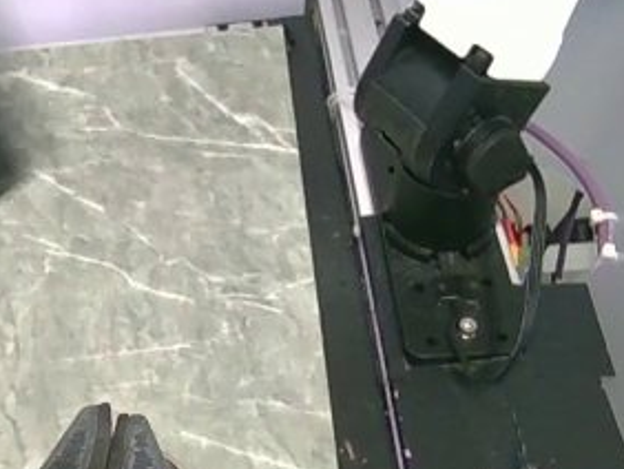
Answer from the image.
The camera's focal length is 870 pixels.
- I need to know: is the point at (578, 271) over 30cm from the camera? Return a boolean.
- True
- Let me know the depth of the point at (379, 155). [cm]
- 62.7cm
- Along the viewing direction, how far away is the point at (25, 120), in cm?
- 65.3cm
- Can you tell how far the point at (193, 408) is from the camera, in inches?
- 19.4in
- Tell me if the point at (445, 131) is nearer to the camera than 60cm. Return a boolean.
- True
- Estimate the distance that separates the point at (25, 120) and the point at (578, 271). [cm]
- 40.5cm
